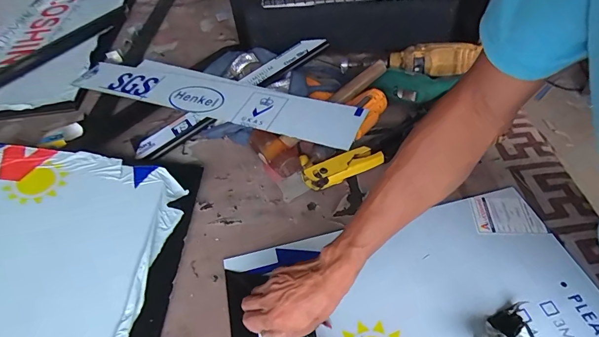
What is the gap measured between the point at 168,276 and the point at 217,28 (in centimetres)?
70.9

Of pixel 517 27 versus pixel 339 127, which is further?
pixel 339 127

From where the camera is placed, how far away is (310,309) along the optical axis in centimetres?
39.8

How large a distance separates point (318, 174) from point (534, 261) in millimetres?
320

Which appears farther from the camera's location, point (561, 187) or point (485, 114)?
point (561, 187)

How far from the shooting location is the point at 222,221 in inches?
22.46

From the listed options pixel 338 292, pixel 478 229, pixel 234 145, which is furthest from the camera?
pixel 234 145

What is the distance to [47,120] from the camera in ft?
2.491

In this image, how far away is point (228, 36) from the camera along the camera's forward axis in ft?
3.119

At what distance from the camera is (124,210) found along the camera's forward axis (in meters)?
0.561

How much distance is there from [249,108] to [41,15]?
926mm

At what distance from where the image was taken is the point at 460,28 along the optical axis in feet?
2.498

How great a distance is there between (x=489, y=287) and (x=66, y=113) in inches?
33.19

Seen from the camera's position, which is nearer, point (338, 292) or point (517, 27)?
point (517, 27)

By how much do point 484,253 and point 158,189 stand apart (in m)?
0.498

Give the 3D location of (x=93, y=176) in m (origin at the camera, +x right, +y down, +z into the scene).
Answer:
(-0.337, 0.013, 0.594)

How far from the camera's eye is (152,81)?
2.490ft

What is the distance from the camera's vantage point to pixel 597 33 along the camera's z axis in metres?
0.234

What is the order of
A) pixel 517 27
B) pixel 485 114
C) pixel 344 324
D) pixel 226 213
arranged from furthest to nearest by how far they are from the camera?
pixel 226 213
pixel 344 324
pixel 485 114
pixel 517 27

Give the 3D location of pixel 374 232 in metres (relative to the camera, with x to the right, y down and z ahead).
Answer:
(0.080, 0.069, 0.387)

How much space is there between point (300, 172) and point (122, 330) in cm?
32.8

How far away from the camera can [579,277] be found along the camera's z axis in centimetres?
46.0

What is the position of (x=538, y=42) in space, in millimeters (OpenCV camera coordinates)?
(180, -95, 273)
